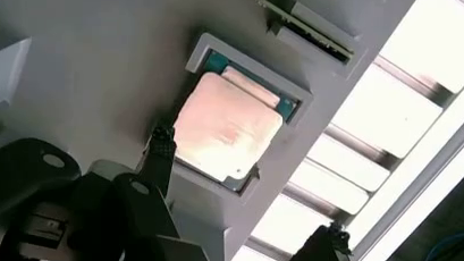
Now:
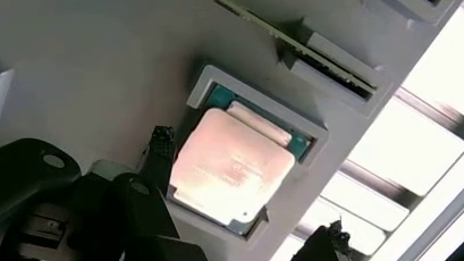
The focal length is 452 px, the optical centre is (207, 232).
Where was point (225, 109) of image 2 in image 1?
[219, 73]
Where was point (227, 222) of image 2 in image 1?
[222, 179]
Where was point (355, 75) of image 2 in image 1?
[334, 41]
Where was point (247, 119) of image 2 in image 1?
[240, 83]
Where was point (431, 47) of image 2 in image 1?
[407, 18]
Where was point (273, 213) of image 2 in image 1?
[264, 172]
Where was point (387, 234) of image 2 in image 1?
[370, 194]
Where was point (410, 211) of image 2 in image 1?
[390, 172]
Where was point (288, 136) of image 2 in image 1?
[277, 99]
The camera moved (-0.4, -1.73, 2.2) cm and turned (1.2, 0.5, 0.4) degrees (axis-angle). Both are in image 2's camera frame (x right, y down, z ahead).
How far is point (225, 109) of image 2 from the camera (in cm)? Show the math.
Same point in image 1: (219, 73)
Lens distortion: small
Corrected for the turn = (219, 73) rotated by (-1.2, -0.5, -0.4) degrees = (214, 84)
Parallax in y = 84 - 109 = -25 px
Pixels from centre = 84 - 232 = -148 px
Depth = (focal length * move down - pixels from centre * move ahead) / parallax = (452 * (-1.73) - (-148) * 2.2) / (-25) = (-781.96 - (-325.6)) / (-25) = -456.36 / (-25) = 18.3 cm
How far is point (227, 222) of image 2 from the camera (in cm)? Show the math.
Same point in image 1: (222, 179)
Lens distortion: small
Corrected for the turn = (222, 179) rotated by (-1.2, -0.5, -0.4) degrees = (218, 188)
Parallax in y = 188 - 222 = -34 px
Pixels from centre = 188 - 232 = -44 px
Depth = (focal length * move down - pixels from centre * move ahead) / parallax = (452 * (-1.73) - (-44) * 2.2) / (-34) = (-781.96 - (-96.8)) / (-34) = -685.16 / (-34) = 20.2 cm
